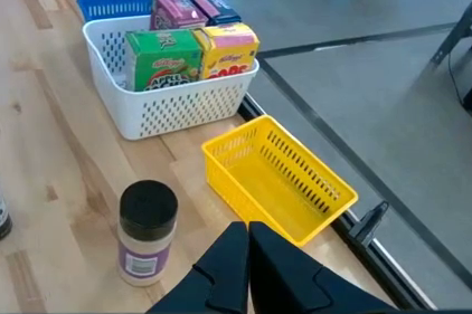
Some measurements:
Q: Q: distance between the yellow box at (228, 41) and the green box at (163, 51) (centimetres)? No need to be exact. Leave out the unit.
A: 8
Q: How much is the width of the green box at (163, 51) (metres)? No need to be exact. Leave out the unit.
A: 0.08
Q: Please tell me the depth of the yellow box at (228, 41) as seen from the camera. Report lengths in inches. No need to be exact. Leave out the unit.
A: 16
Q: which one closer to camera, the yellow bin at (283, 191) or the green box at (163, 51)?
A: green box
